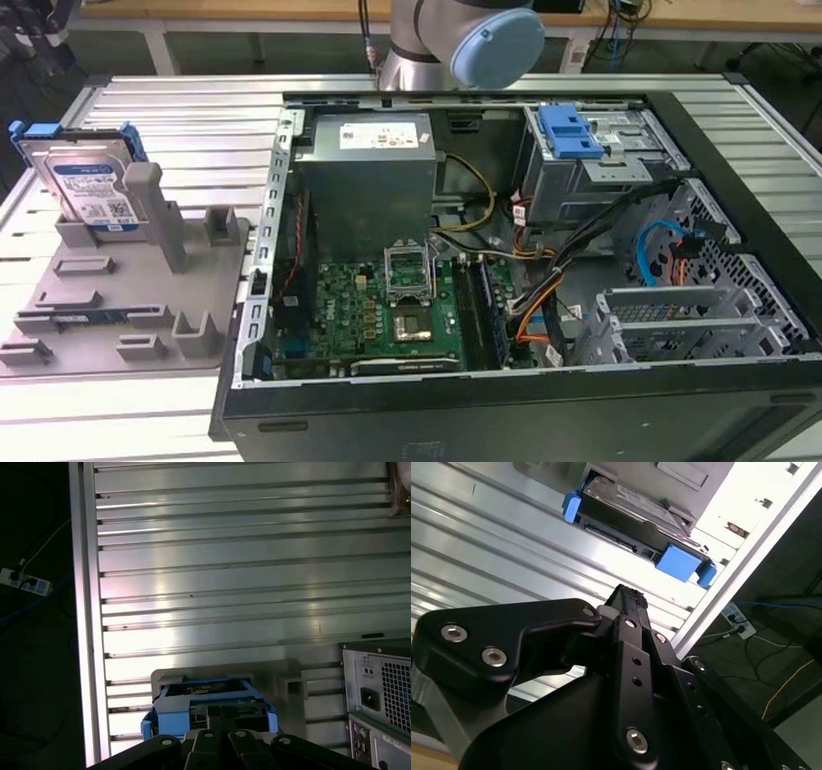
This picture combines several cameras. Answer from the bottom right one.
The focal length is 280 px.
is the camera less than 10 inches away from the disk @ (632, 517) yes
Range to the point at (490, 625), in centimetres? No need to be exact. roughly 8 centimetres
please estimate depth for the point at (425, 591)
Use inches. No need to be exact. roughly 16 inches
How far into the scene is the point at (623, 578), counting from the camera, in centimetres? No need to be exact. roughly 38 centimetres
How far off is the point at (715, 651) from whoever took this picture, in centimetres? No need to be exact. roughly 147 centimetres
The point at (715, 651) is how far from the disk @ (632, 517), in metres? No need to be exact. roughly 1.40 metres
